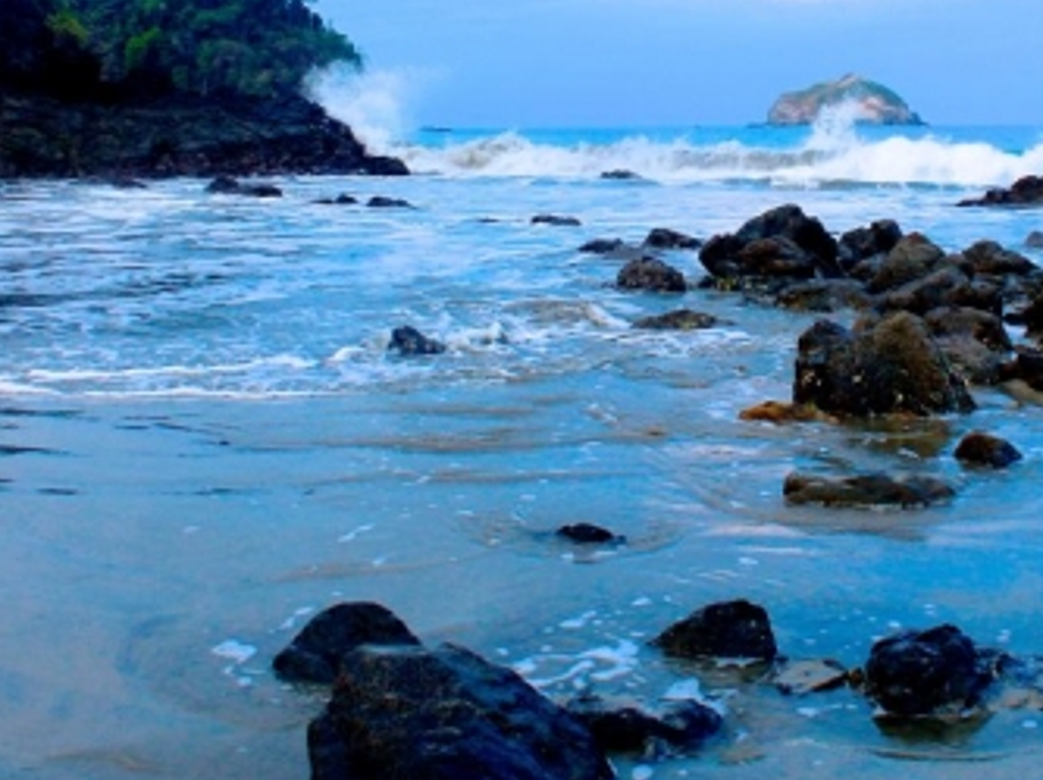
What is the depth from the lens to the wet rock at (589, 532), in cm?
554.7
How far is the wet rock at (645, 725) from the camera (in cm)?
362.3
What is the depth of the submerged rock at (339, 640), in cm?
407.8
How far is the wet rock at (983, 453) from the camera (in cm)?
699.6
